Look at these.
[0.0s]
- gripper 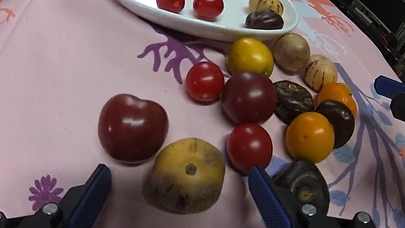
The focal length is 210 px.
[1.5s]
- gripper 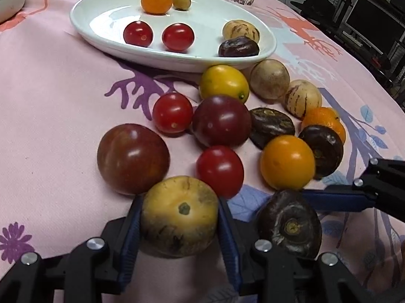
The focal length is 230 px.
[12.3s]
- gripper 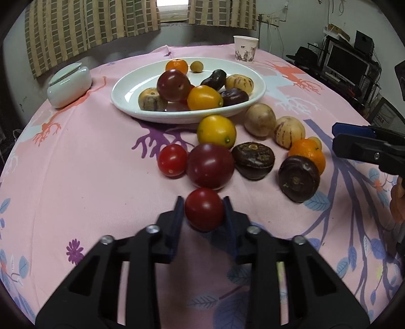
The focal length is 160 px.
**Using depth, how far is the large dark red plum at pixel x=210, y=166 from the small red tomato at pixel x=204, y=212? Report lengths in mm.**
~33 mm

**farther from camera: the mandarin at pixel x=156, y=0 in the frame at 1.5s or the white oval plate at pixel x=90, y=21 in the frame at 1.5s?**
The mandarin

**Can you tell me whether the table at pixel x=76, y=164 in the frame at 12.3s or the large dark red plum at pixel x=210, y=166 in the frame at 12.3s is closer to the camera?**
The large dark red plum

